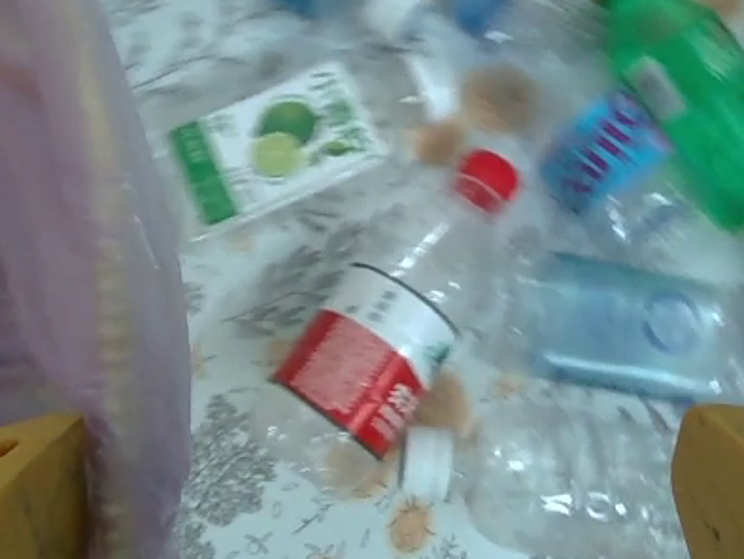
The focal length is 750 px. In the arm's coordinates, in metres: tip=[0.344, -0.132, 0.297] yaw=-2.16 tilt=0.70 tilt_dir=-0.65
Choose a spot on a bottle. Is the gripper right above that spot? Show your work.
Bottle: pixel (354, 378)
Where the gripper would land: (363, 387)
Error right in the picture: about -0.004 m
Error up in the picture: about 0.004 m
Picture right, in the arm's axes = (cos(yaw), sin(yaw)) = (cos(-2.16), sin(-2.16)) = (-0.556, -0.831)
Picture up, in the arm's axes = (-sin(yaw), cos(yaw)) = (0.831, -0.556)
Move = error right * picture right + error up * picture up = -0.004 * (-0.556, -0.831) + 0.004 * (0.831, -0.556) = (0.006, 0.001) m
New position = tip + move = (0.344, -0.132) + (0.006, 0.001) = (0.350, -0.131) m
Length of the move = sqrt(0.006^2 + 0.001^2) = 0.006 m
Lined up (within 0.02 m)? 0.006 < 0.02, so yes
